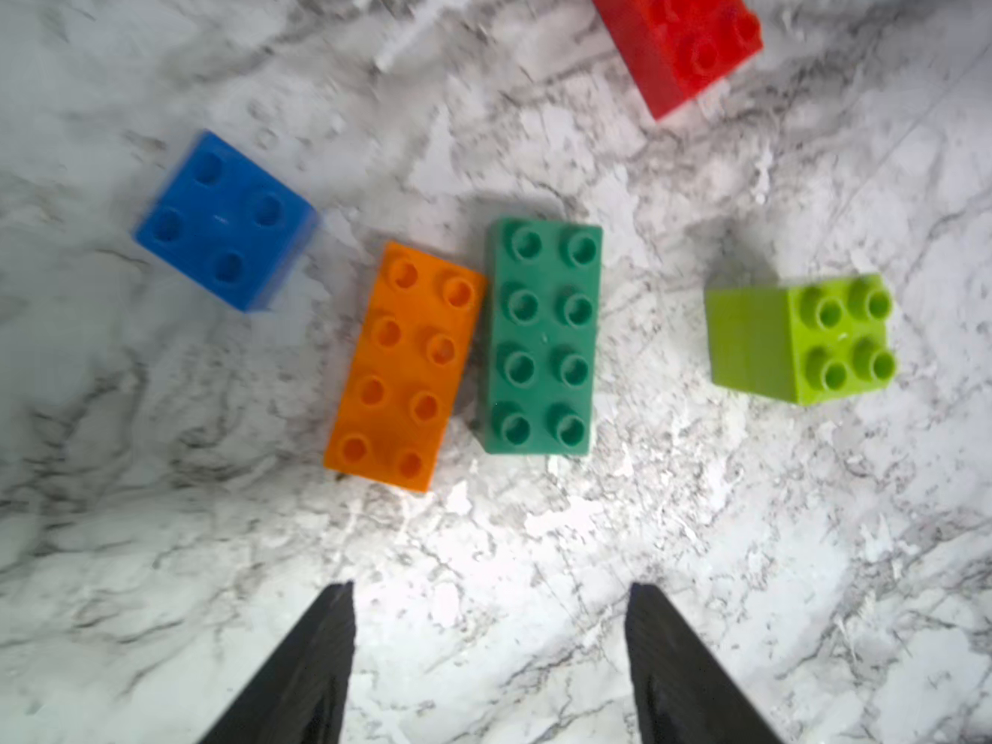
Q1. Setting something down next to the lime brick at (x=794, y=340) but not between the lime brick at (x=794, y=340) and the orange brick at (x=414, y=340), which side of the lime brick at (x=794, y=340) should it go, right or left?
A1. Right.

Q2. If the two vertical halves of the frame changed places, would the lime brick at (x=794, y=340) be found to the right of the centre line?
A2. No.

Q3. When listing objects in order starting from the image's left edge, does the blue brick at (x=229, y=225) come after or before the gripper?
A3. Before.

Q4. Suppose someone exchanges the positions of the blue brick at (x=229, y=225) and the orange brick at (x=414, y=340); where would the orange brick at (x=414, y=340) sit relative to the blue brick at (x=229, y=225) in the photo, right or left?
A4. Left.

